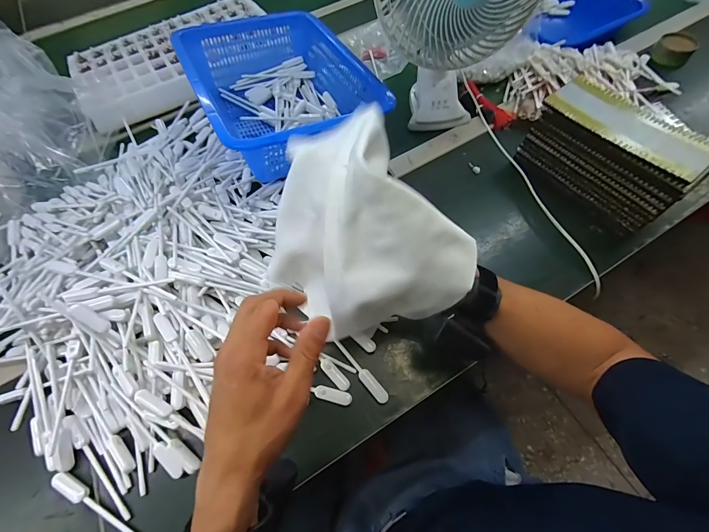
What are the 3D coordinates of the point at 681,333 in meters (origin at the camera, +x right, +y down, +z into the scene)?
(1.107, 0.228, 1.057)

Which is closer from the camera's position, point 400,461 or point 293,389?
point 293,389

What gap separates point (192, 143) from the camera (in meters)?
0.582

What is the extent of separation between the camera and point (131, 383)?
0.363 metres

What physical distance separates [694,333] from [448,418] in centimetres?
114.5

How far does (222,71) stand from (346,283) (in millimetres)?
529

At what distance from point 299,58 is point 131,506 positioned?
0.753 m

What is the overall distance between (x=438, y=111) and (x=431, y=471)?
1.937ft

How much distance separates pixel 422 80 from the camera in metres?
0.550

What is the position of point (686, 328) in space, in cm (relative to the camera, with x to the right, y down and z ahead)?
(114.6, 21.6, 107.7)

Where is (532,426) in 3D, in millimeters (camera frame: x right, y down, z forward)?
(551, 497, 968)

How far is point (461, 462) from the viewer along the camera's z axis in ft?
1.534

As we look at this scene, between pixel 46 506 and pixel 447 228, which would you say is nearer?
pixel 447 228

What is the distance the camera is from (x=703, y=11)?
0.672m

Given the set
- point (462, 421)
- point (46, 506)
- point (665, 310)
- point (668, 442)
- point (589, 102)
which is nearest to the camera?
point (668, 442)

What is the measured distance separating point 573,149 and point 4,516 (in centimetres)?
81.8

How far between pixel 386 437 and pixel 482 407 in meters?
0.174

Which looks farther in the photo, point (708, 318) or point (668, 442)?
point (708, 318)

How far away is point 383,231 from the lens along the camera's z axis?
0.933 feet

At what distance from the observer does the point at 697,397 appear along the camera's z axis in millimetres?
251

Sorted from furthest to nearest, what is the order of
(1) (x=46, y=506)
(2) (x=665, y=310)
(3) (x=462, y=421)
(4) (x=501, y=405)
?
(2) (x=665, y=310), (4) (x=501, y=405), (3) (x=462, y=421), (1) (x=46, y=506)

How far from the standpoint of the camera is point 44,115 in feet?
1.750

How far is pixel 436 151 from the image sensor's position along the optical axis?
536 mm
